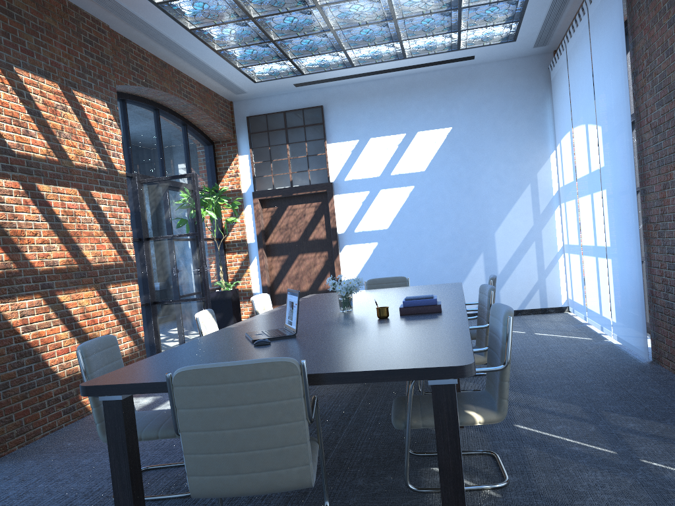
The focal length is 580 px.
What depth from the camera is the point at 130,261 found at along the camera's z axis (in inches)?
252

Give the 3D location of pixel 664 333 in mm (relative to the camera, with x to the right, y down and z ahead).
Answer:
(2844, 499, 5076)

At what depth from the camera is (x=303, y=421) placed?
2.33 metres

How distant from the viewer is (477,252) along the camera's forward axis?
367 inches

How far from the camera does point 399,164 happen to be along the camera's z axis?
31.1 ft

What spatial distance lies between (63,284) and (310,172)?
5.20 metres

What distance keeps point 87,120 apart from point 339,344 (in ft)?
13.6

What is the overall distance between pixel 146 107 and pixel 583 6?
5.61 meters

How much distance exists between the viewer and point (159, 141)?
27.1 feet

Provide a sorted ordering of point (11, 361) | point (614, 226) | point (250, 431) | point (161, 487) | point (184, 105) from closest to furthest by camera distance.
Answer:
point (250, 431), point (161, 487), point (11, 361), point (614, 226), point (184, 105)

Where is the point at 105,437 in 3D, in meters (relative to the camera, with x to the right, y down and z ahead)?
(-1.31, 0.91, 3.31)

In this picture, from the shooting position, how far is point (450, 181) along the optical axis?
934 centimetres

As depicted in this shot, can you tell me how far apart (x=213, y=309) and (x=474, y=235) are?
13.9ft

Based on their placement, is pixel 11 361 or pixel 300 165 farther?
pixel 300 165

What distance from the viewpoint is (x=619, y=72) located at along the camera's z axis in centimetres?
546

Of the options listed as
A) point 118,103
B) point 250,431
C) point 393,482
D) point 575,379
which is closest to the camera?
point 250,431

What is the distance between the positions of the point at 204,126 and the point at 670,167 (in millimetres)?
6941

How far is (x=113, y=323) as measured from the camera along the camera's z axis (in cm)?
598

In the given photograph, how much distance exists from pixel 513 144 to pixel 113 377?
307 inches

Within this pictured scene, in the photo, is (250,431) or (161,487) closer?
(250,431)

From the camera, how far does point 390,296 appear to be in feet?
19.0

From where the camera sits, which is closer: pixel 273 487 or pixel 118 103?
pixel 273 487

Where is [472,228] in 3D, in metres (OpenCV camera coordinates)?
(2.16, -0.77, 9.32)
